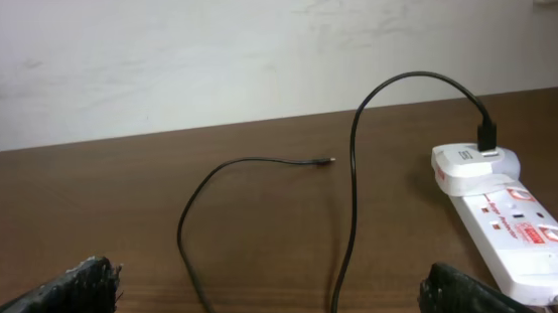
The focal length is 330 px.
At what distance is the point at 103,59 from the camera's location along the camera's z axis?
1.971ft

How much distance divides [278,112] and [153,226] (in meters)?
0.32

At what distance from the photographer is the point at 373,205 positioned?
371 mm

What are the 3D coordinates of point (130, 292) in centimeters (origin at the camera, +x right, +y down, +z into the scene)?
(-14.6, 13.3, 31.6)

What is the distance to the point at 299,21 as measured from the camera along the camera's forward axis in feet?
1.78

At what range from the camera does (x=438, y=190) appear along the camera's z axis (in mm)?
377

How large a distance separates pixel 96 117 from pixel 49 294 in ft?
2.26

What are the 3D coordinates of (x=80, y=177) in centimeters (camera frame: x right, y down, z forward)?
(-34.0, 3.6, 54.9)

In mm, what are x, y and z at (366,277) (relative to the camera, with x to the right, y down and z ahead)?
(77, 107, 291)

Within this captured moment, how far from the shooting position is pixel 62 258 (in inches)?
14.82

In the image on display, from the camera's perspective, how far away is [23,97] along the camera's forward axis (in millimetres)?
652

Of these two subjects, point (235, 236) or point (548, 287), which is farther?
point (235, 236)

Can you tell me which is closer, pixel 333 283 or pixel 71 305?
pixel 71 305

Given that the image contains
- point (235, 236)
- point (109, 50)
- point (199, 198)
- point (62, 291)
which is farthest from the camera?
point (109, 50)

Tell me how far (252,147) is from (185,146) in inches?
5.22

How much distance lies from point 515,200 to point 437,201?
2.82 inches

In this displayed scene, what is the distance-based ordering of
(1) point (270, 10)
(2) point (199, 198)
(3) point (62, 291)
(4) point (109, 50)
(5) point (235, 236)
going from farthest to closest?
(4) point (109, 50) > (1) point (270, 10) > (2) point (199, 198) > (5) point (235, 236) > (3) point (62, 291)

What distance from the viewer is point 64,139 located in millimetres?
696

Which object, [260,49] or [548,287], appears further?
[260,49]

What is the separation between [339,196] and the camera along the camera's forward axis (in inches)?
15.57

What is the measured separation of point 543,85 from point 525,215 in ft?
1.30

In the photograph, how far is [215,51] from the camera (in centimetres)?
57.7

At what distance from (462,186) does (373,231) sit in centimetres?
9.6
